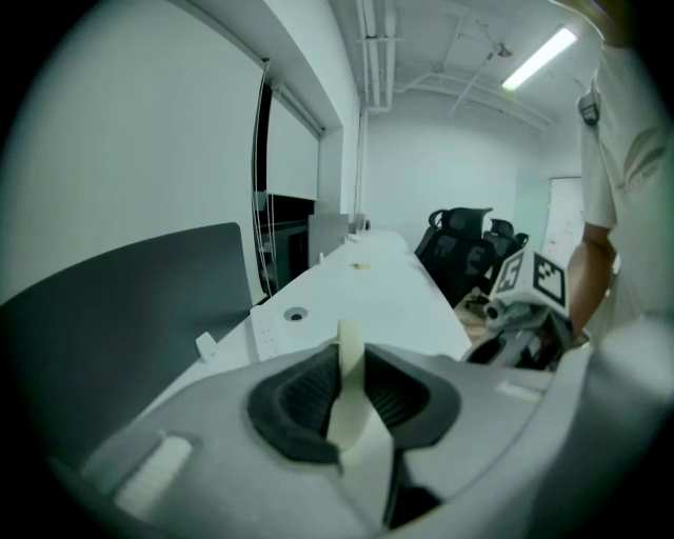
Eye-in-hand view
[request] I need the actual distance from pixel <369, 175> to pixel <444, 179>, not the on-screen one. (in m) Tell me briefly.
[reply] The Euclidean distance from pixel <369, 175> to pixel <444, 179> measures 1.26 m.
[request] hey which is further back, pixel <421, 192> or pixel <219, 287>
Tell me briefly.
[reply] Between pixel <219, 287> and pixel <421, 192>, the one that lies farther from the camera is pixel <421, 192>.
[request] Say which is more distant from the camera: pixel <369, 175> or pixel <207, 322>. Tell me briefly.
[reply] Of pixel <369, 175> and pixel <207, 322>, the one with the larger depth is pixel <369, 175>.
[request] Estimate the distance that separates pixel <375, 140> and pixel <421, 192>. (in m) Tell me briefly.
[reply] The vector from pixel <375, 140> to pixel <421, 192> has a length of 1.12 m.
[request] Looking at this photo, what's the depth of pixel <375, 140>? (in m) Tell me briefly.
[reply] Pixel <375, 140> lies at roughly 2.12 m from the camera.
